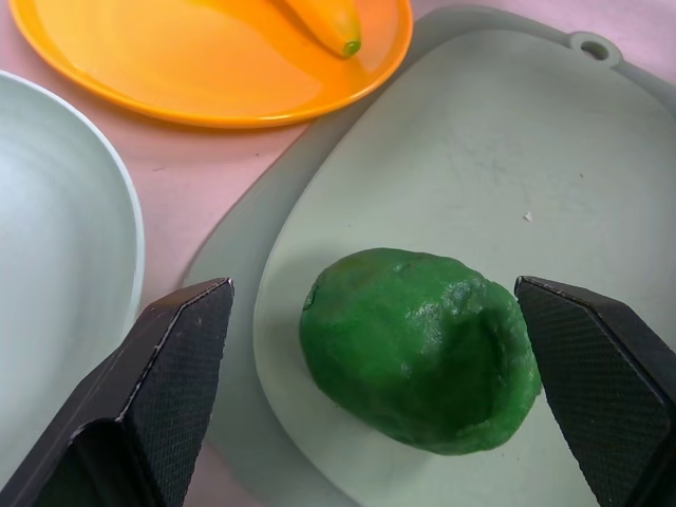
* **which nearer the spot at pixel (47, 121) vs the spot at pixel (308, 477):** spot at pixel (308, 477)
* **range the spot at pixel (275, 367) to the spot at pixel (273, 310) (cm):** 2.0
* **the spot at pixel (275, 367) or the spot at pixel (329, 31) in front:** spot at pixel (275, 367)
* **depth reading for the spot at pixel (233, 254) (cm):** 15.8
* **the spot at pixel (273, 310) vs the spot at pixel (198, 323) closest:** spot at pixel (198, 323)
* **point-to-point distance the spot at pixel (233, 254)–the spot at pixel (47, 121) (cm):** 9.2
